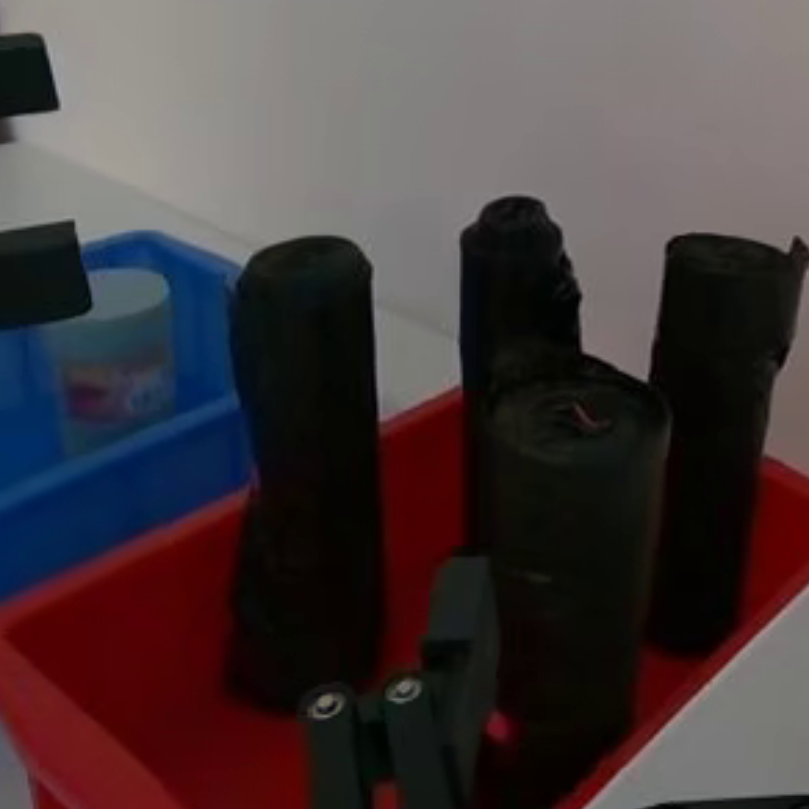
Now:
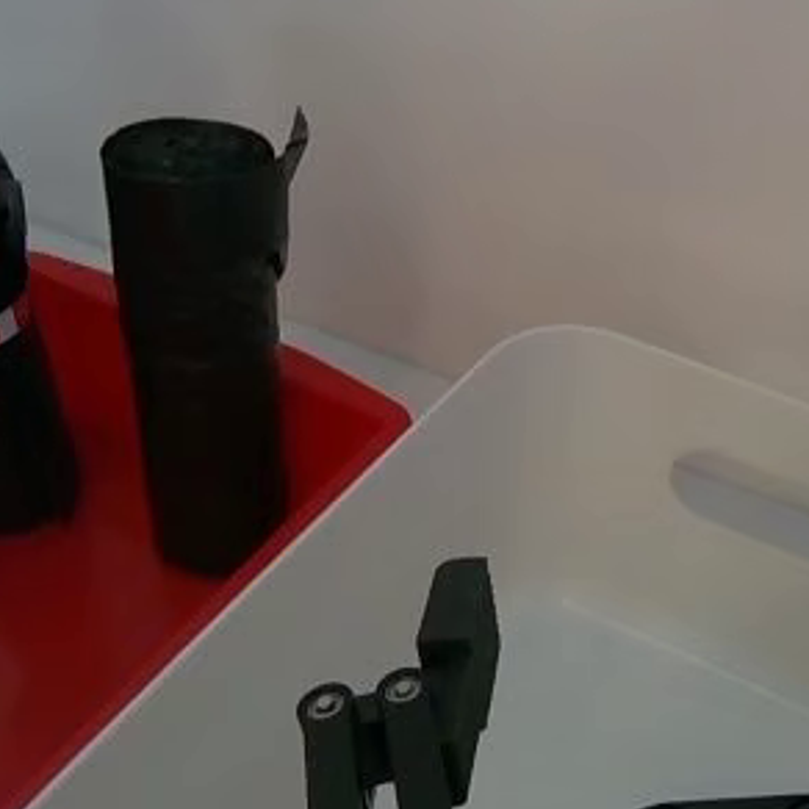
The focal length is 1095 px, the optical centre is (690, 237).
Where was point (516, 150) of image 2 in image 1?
out of view
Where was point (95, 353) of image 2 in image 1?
hidden
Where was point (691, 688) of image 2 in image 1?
out of view
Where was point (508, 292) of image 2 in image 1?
out of view
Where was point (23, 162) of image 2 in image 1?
hidden
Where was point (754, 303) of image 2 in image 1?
out of view
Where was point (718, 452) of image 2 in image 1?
out of view
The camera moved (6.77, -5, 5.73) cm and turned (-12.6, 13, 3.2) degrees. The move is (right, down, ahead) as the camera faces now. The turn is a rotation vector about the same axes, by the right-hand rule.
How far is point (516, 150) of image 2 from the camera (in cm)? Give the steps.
Same point in image 1: out of view, so can't triangulate
Estimated depth ≈ 41.5 cm
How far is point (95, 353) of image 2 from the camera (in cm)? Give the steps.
Same point in image 1: hidden, so can't triangulate
Estimated depth ≈ 39.7 cm
